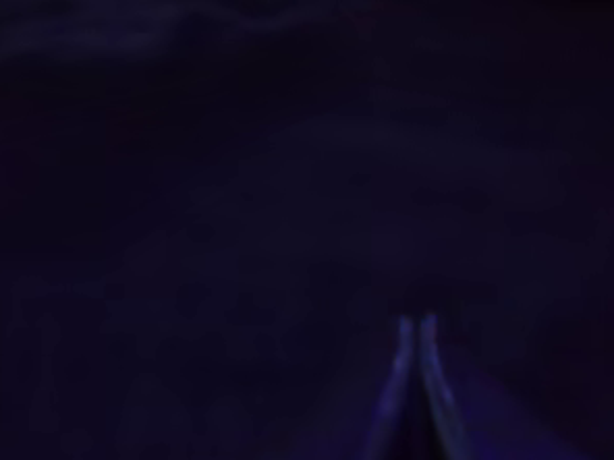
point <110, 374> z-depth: 12.3 inches.
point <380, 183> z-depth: 15.4 inches.
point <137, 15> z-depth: 15.9 inches.
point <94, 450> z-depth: 11.5 inches.
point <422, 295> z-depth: 13.7 inches.
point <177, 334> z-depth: 12.9 inches.
